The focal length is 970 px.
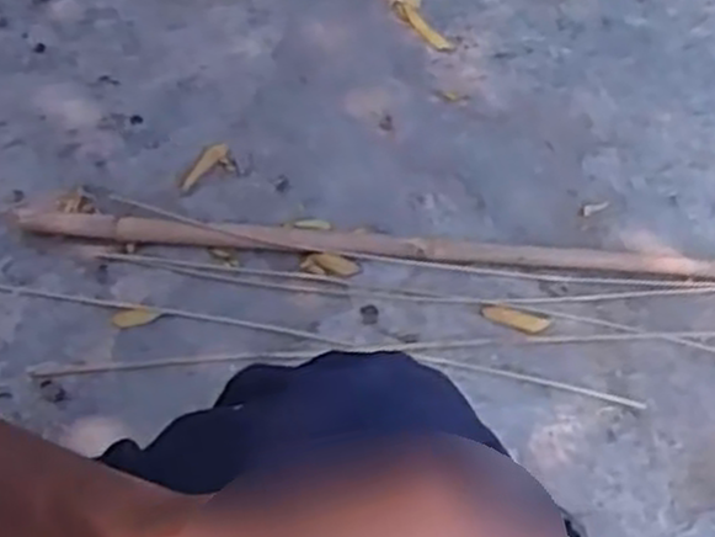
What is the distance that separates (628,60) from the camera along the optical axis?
145.8 centimetres

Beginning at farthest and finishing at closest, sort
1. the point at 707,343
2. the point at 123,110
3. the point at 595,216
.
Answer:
the point at 123,110 > the point at 595,216 > the point at 707,343

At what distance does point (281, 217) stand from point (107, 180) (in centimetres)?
25.6

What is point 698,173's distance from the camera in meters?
1.322

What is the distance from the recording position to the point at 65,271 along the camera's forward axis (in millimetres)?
1274

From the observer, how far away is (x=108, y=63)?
4.943 ft

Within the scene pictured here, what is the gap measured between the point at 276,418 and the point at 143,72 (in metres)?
1.080

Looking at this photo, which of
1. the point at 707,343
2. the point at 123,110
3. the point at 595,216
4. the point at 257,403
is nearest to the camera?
the point at 257,403

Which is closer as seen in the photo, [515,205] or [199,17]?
[515,205]

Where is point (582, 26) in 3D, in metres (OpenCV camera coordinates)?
(0.356, -0.383, 1.503)

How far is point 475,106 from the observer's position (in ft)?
4.604

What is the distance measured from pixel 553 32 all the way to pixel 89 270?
784 mm

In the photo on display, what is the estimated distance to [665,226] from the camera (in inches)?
50.52

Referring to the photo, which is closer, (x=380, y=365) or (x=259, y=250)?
(x=380, y=365)

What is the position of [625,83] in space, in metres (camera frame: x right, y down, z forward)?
(0.406, -0.280, 1.434)

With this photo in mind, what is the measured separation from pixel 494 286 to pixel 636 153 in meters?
0.318

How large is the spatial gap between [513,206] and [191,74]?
528 mm

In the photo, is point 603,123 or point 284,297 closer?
point 284,297

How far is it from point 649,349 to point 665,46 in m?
0.547

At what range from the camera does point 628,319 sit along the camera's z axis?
1.190 m

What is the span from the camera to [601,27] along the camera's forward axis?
4.931 feet

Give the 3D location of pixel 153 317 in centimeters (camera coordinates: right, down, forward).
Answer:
(-25.4, 6.1, 122.7)

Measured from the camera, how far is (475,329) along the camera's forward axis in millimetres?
1187
